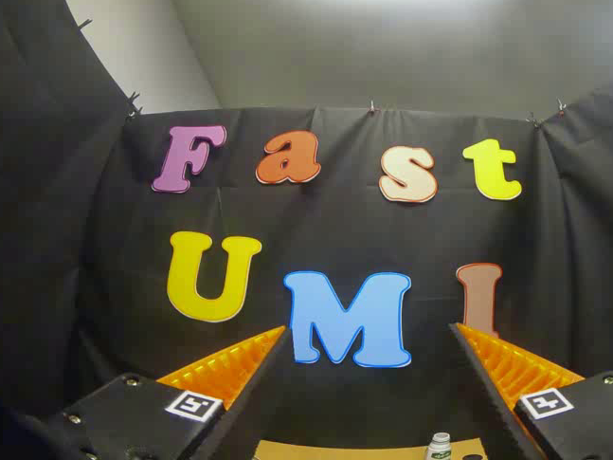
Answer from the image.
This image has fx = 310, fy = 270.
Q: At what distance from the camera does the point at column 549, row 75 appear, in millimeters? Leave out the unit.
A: 1071
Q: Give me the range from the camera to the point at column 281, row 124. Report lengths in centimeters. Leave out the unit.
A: 89.1
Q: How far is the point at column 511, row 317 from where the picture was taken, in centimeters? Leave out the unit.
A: 66.6
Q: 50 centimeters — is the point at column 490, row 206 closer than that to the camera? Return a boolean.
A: false
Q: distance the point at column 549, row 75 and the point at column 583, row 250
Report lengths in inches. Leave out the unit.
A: 52.7
